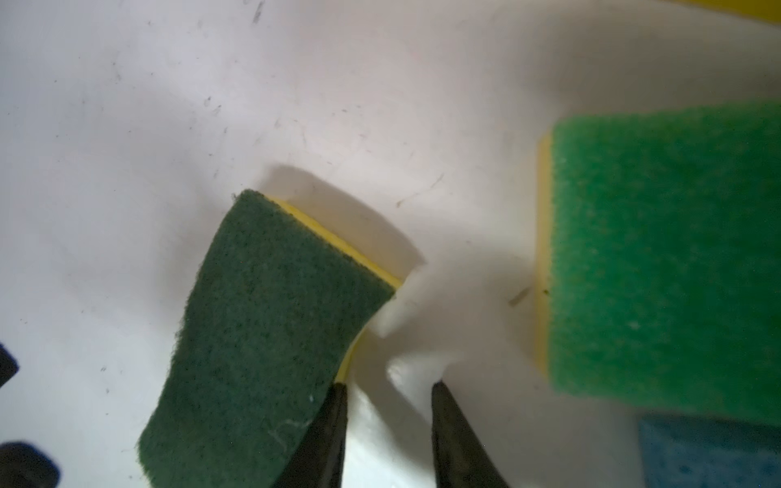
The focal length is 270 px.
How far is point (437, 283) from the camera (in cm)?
9.9
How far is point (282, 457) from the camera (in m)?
0.09
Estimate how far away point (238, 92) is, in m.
0.13
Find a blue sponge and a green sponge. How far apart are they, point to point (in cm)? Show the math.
Blue sponge: at (698, 453), depth ≈ 6.8 cm
Green sponge: at (660, 221), depth ≈ 6.6 cm
Gap across the image ≈ 5.5 cm
Depth gap = 6.8 - 6.6 = 0.2 cm
Distance = √(gap across the image² + depth gap²) = √(5.5² + 0.2²) = 5.5 cm
